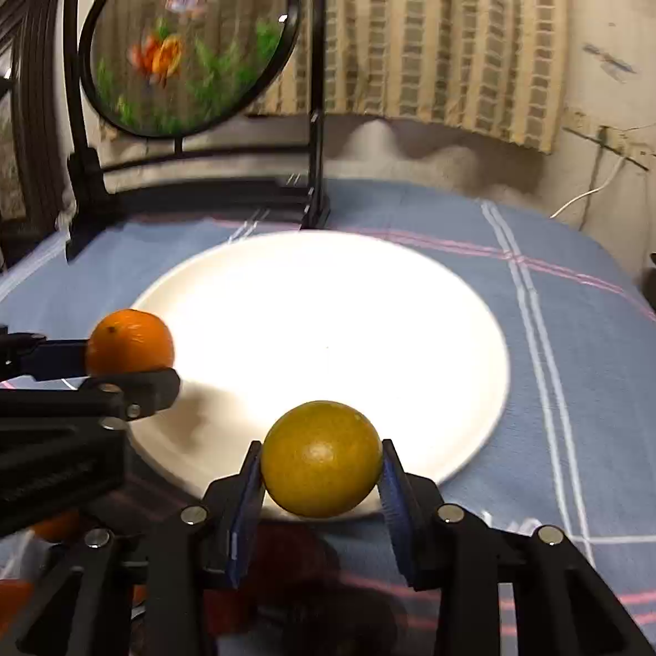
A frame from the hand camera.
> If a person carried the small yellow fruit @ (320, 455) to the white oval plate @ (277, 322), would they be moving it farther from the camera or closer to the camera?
Farther.
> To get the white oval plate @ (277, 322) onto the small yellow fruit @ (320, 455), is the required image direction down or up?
Down.
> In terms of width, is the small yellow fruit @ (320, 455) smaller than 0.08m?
Yes.
